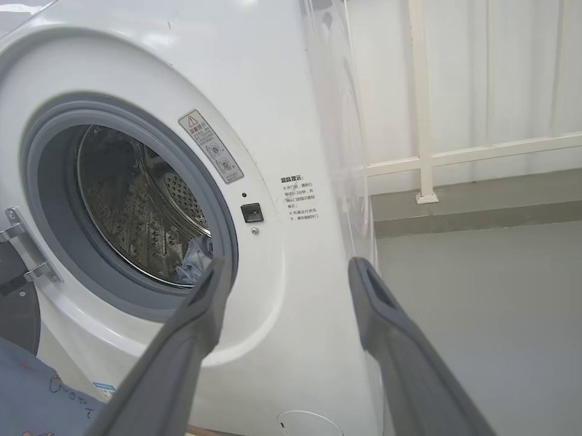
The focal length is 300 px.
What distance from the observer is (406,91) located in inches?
34.06

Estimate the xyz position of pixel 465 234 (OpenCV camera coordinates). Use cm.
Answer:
(53.0, 5.1, 90.4)

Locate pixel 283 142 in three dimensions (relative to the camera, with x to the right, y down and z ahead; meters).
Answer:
(-0.006, -0.065, 0.253)

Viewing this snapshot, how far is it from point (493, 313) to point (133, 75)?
775 mm

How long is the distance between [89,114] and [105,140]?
0.318 metres

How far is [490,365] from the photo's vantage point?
546 millimetres

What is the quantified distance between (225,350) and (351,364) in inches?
7.13

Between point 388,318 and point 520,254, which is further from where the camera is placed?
point 520,254

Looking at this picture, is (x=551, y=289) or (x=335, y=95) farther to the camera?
(x=551, y=289)

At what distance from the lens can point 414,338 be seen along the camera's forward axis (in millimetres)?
69

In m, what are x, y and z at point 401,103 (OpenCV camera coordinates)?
(0.330, -0.341, 0.882)

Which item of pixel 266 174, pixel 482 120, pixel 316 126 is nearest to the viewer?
pixel 316 126

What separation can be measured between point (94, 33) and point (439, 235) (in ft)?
3.148

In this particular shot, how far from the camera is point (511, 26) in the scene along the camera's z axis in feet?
2.448

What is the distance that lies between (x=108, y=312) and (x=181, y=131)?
13.86 inches

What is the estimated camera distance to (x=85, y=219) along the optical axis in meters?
0.472

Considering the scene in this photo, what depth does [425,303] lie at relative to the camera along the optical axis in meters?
0.718

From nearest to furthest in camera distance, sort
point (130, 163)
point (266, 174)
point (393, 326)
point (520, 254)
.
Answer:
point (393, 326) < point (266, 174) < point (130, 163) < point (520, 254)

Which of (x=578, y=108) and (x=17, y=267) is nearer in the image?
(x=17, y=267)

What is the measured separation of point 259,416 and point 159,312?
0.230m

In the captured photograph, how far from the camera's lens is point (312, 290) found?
1.037 feet

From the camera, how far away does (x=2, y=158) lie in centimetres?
37.2

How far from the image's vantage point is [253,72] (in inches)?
9.20
